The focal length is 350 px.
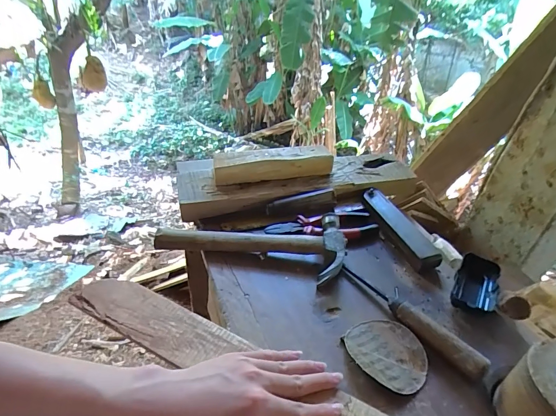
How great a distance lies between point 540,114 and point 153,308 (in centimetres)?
70.3

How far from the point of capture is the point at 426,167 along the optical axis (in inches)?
36.73

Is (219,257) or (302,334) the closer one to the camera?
(302,334)

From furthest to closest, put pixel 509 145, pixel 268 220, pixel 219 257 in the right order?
pixel 509 145 → pixel 268 220 → pixel 219 257

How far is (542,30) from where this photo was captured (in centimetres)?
65.4

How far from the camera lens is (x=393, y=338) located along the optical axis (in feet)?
1.388

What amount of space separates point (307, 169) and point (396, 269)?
233 millimetres

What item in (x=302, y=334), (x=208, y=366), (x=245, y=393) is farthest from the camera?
(x=302, y=334)

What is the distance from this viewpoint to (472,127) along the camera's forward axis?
83.4 cm

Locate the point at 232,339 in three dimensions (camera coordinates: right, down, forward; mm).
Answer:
(-52, 150, 401)

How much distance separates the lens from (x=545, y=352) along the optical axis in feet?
1.126

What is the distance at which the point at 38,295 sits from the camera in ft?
5.373

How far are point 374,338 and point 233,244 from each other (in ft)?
0.743

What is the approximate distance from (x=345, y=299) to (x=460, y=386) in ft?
0.516

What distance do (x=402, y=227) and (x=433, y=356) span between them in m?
0.218

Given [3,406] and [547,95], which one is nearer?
[3,406]

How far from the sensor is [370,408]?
35.0 centimetres

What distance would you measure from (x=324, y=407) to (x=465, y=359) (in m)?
0.168

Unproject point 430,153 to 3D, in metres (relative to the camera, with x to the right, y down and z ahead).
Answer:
(0.393, -0.139, 0.904)

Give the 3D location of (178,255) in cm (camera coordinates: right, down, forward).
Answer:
(-58.0, 27.7, 204.5)

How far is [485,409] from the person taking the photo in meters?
0.368

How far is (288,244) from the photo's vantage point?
1.677ft

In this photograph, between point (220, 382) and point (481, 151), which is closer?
point (220, 382)
